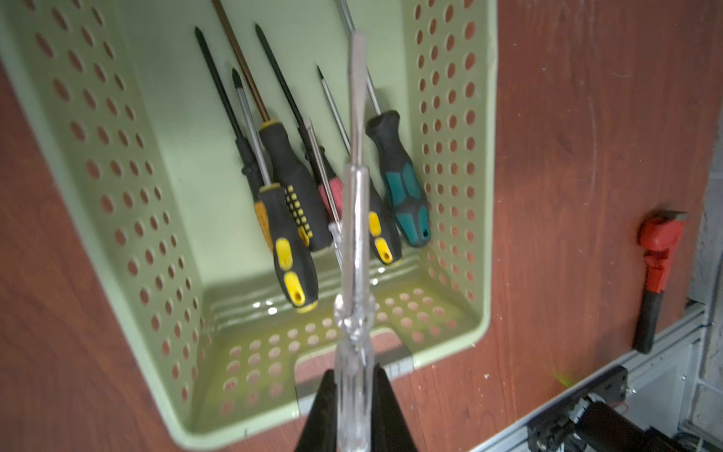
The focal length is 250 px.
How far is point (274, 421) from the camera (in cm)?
15.6
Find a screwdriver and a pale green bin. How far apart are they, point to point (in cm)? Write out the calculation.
Screwdriver: at (408, 198), depth ≈ 21.0 cm
Pale green bin: at (104, 63), depth ≈ 13.7 cm
Difference across the image ≈ 18.8 cm
Depth difference = 21.0 - 13.7 = 7.3 cm
Straight-line distance = √(difference across the image² + depth difference²) = √(18.8² + 7.3²) = 20.2 cm
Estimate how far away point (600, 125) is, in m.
0.30
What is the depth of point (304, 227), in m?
0.20
